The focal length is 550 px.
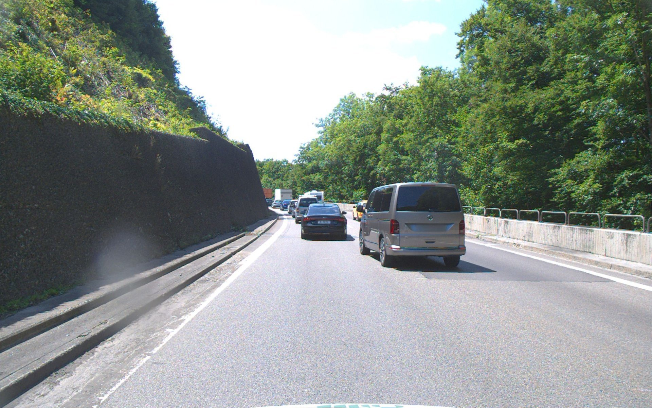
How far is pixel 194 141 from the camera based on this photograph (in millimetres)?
20751

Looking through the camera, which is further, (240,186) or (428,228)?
(240,186)

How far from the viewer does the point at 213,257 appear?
13.6 m

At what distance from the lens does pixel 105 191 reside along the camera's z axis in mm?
10236

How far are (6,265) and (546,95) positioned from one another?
30.5 m

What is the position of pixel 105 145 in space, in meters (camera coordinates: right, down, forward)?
(-4.54, -1.06, 11.02)

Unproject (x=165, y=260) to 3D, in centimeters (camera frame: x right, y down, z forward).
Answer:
(-353, 122, 1165)

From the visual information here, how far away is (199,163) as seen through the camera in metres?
20.4

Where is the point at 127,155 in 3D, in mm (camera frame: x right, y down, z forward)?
(-4593, -973, 12359)

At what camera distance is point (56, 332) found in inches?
229

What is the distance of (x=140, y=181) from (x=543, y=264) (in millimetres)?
9971

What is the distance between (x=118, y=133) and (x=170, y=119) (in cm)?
1797

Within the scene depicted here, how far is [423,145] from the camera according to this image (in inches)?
2077

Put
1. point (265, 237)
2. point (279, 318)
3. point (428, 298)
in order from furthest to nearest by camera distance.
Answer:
1. point (265, 237)
2. point (428, 298)
3. point (279, 318)

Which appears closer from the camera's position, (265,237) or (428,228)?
(428,228)

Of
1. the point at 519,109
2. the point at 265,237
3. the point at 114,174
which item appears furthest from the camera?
the point at 519,109

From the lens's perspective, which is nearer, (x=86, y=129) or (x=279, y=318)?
(x=279, y=318)

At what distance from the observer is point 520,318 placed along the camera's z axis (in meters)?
7.36

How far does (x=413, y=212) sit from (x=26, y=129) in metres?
7.52

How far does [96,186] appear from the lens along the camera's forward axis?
9838 mm

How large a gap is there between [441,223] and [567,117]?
28724 millimetres

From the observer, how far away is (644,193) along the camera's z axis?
857 inches

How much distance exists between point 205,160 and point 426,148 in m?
28.3
